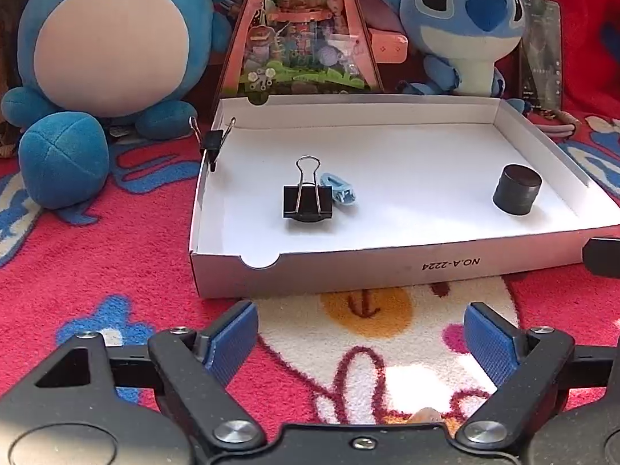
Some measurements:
To fit around the dark cylinder, the fingers should spread 3.2 centimetres.
The camera is separated from the dark cylinder by 31.5 centimetres.
Between the red blanket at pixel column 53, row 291 and the shallow white box, the one more in the foreground is the red blanket.
The z-distance from the camera to the pale blue clip at pixel column 341, row 190 is 30.4 centimetres.
The distance separating the dark cylinder at pixel column 518, row 190 and the shallow white box at pixel column 562, row 161 is roughly 7.7 centimetres.
From where the picture was taken, the smaller binder clip at pixel column 215, row 140 is about 31.3 centimetres away.
